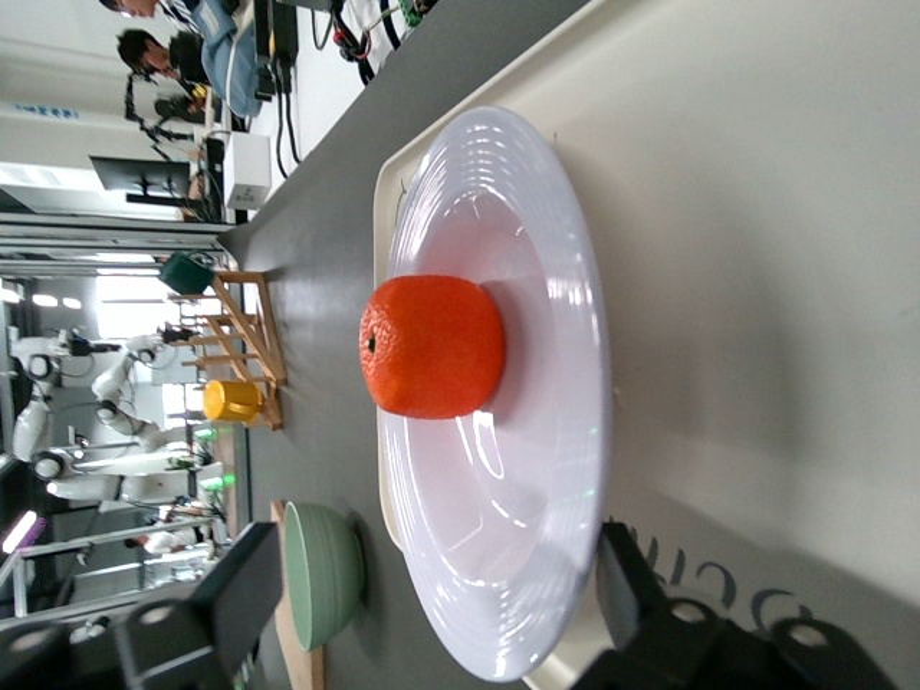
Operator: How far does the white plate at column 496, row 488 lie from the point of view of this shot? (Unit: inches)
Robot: That's 10.7in.
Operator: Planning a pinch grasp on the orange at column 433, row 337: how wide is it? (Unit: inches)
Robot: Probably around 2.5in.
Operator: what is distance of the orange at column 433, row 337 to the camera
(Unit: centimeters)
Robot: 23.3cm, roughly.
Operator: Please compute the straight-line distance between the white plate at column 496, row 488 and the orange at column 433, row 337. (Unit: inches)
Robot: It's about 3.5in.
